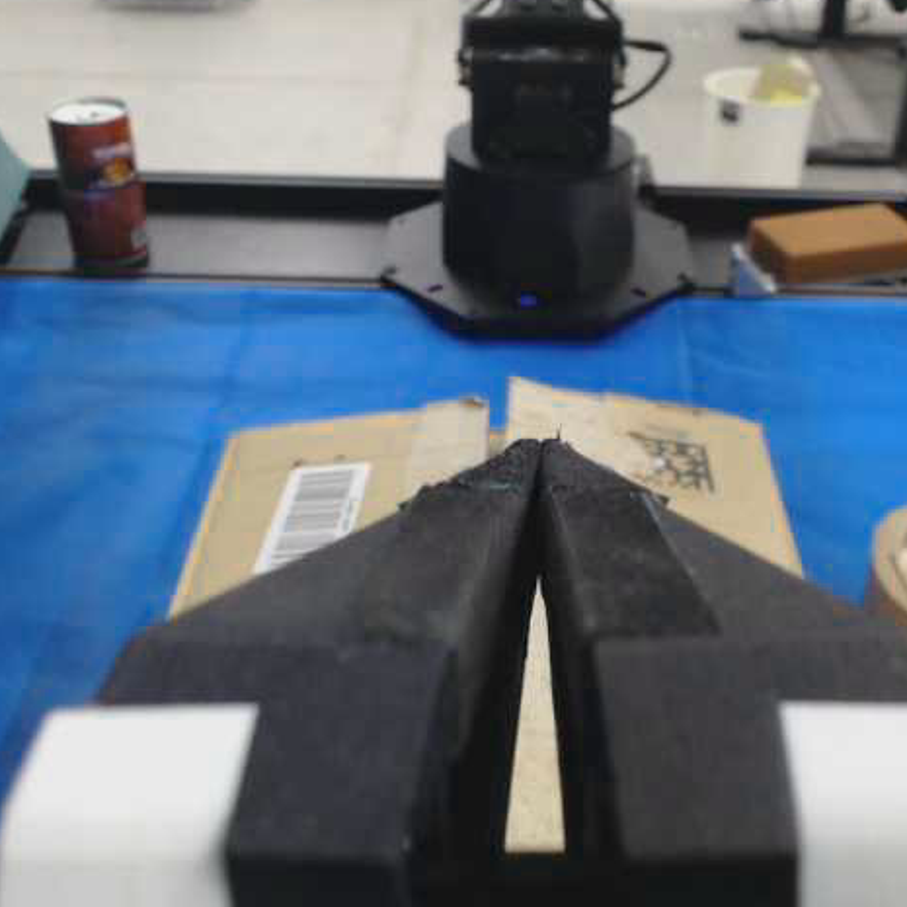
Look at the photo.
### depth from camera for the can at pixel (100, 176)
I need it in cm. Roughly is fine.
81 centimetres

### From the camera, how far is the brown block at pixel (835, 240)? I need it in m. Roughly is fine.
0.82 metres

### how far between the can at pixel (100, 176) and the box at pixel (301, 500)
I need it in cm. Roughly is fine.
47 centimetres

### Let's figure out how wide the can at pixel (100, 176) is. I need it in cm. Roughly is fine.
5 centimetres

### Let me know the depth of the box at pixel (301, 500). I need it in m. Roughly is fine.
0.43 metres

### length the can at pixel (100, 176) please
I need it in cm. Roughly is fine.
12 centimetres

